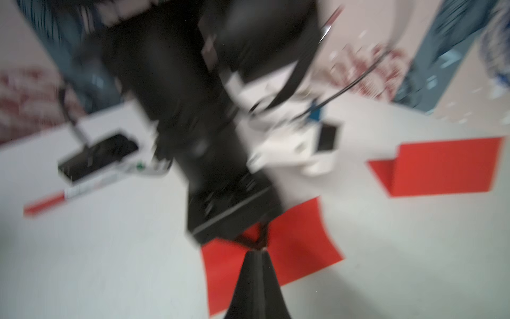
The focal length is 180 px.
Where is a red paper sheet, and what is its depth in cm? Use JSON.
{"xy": [450, 166], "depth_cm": 24.2}
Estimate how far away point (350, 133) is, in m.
0.365
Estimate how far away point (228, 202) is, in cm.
11.6
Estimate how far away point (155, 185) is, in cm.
27.3
